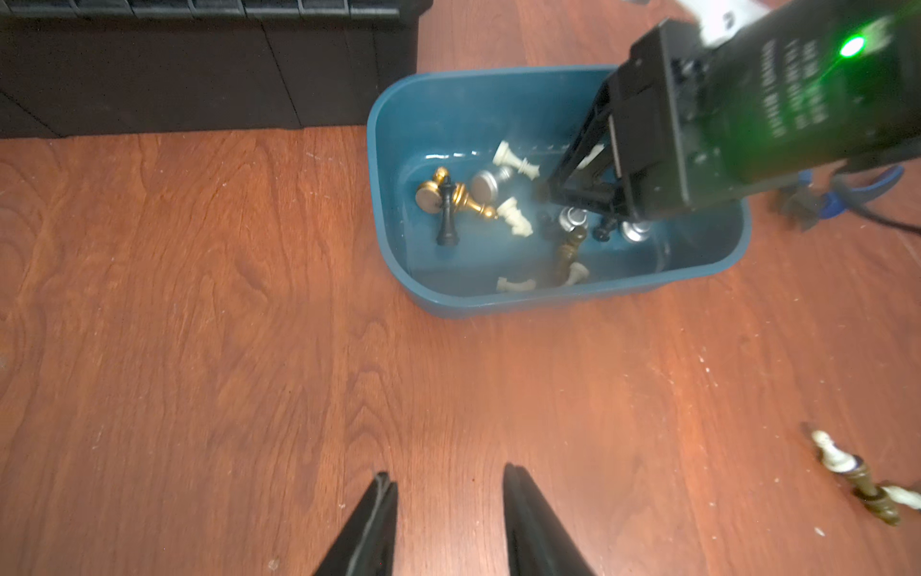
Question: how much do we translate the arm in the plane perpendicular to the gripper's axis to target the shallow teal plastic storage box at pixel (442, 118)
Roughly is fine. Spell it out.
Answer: Left: ten millimetres, up: eighty-seven millimetres.

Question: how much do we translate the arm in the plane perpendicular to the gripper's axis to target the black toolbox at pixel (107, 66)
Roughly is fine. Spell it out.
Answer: Left: two hundred twenty-seven millimetres, up: one hundred sixteen millimetres.

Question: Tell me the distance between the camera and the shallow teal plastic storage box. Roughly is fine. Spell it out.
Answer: Two hundred fifty-six millimetres.

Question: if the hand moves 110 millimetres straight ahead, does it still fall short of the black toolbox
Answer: Yes.

